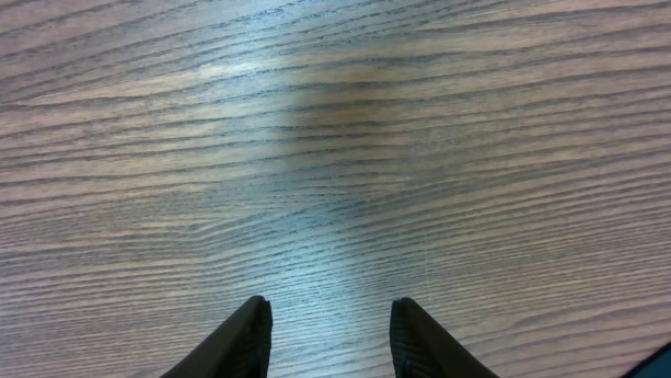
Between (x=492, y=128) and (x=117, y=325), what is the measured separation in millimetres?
228

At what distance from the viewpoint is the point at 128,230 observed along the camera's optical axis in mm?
179

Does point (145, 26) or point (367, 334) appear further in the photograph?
point (367, 334)

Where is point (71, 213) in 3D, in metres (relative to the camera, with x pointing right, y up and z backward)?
(-0.133, -0.012, -0.175)

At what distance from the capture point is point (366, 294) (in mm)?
198

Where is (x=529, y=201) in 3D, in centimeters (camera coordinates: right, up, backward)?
(9.7, -0.6, -17.9)

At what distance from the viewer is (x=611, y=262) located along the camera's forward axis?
0.20 m

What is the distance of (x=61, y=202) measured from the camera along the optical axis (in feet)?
0.57

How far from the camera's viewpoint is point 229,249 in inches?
7.28

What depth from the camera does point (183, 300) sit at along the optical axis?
19.6 cm

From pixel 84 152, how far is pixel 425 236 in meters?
0.17

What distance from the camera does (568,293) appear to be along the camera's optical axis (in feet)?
0.66

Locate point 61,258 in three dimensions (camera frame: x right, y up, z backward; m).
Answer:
(-0.145, -0.037, -0.184)

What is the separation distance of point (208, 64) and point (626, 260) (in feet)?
0.78

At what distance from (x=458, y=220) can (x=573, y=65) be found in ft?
0.28

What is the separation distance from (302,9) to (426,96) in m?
0.07

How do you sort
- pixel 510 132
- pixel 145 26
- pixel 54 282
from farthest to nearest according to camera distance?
pixel 54 282, pixel 510 132, pixel 145 26

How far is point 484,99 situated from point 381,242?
0.278 ft

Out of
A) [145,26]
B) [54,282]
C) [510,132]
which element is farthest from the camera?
[54,282]

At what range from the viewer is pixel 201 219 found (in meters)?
0.18

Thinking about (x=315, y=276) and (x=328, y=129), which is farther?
(x=315, y=276)

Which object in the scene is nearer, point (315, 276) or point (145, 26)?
point (145, 26)

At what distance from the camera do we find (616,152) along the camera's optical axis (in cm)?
17.1
